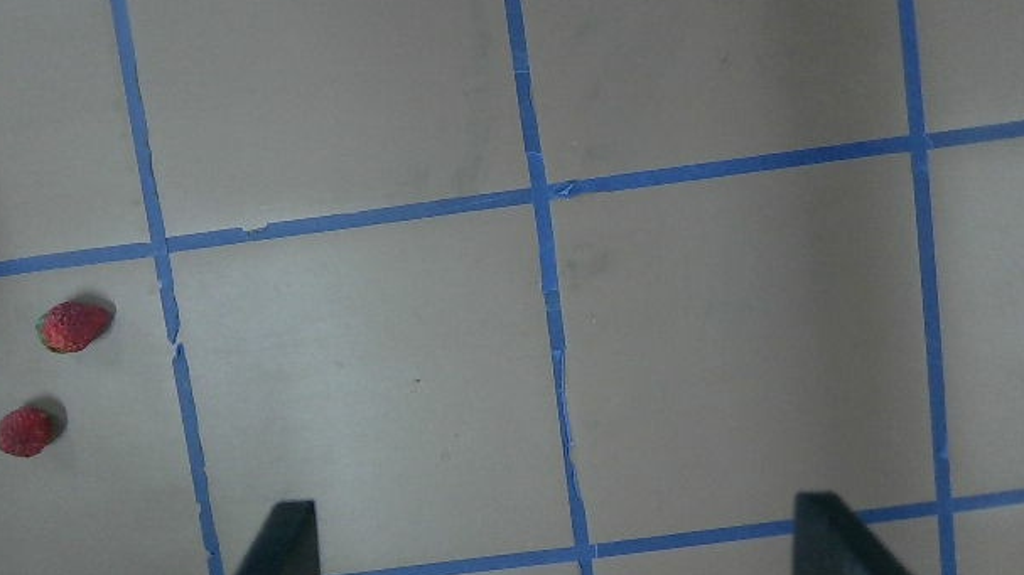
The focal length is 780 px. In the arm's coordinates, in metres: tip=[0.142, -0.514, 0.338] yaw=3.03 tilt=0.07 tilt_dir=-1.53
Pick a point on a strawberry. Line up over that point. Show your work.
Strawberry: at (71, 324)
Spot straight below the gripper: (522, 305)
Offset right in the image ≈ -0.276 m
Offset up in the image ≈ -0.004 m
Image right, in the arm's axes = (cos(yaw), sin(yaw)) = (cos(3.03), sin(3.03)) = (-0.994, 0.111)
Image up, in the arm's axes = (-sin(yaw), cos(yaw)) = (-0.111, -0.994)
Move = offset right · image right + offset up · image up = -0.276 · (-0.994, 0.111) + (-0.004) · (-0.111, -0.994) = (0.275, -0.027) m
Goal = tip + move = (0.142, -0.514) + (0.275, -0.027) = (0.417, -0.541) m
Length of the move = √(0.275² + (-0.027)²) = 0.276 m
Already lined up (within 0.02 m)? 0.276 ≥ 0.02, so no
